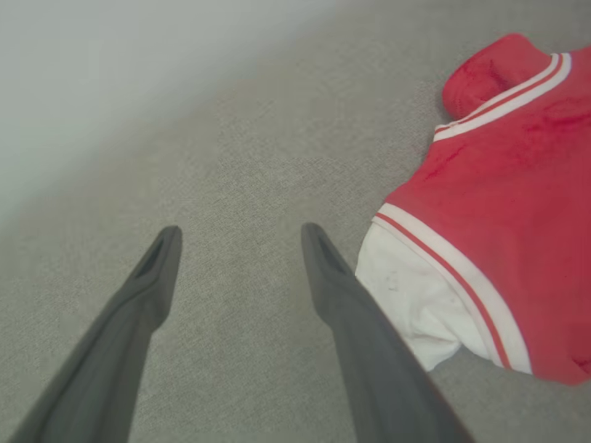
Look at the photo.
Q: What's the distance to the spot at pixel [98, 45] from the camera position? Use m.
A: 0.351 metres
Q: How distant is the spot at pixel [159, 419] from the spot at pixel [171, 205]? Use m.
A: 0.173 metres
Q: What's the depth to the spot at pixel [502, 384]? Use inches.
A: 7.8 inches
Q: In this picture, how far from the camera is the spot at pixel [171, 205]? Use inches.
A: 10.8 inches
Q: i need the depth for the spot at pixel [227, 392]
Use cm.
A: 20.6 centimetres
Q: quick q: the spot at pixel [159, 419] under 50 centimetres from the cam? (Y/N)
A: Y
